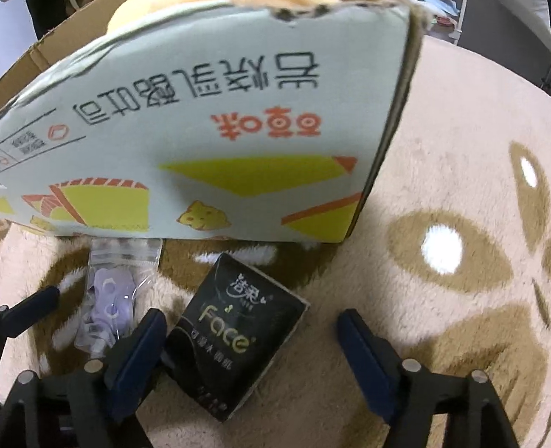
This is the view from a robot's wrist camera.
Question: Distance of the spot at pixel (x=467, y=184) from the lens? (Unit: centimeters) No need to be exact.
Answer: Depth: 14 centimeters.

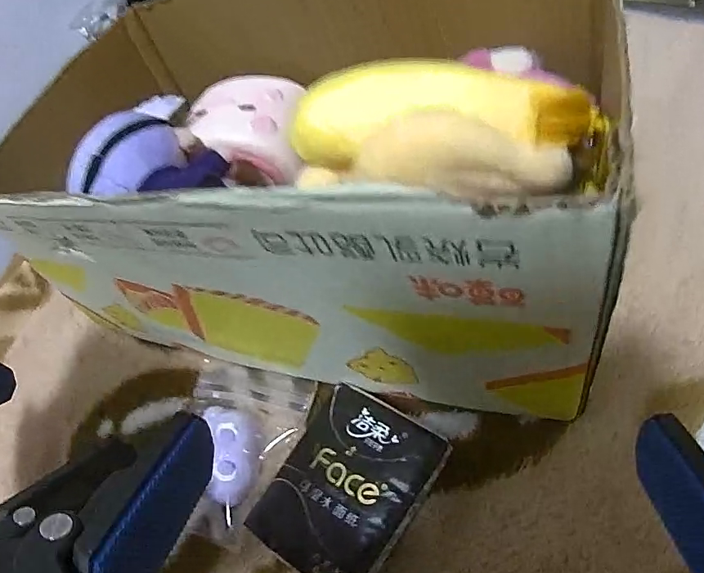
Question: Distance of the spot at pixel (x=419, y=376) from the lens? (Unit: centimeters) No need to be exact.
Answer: Depth: 15 centimeters.

